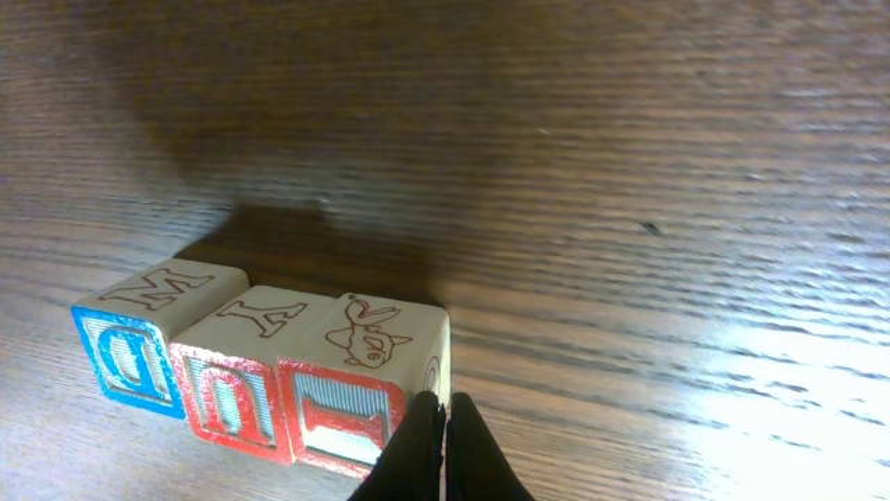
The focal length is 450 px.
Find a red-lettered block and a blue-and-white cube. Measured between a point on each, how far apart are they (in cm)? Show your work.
Red-lettered block: at (224, 354), depth ≈ 9.9 cm
Blue-and-white cube: at (141, 312), depth ≈ 10.8 cm
Gap in the image plane ≈ 2.5 cm
Depth gap = 10.8 - 9.9 = 0.9 cm
Distance = sqrt(gap in the image plane^2 + depth gap^2) = sqrt(2.5^2 + 0.9^2) = 2.7 cm
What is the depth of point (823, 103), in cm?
7.5
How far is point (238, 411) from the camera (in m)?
0.105
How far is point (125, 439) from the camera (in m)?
0.188
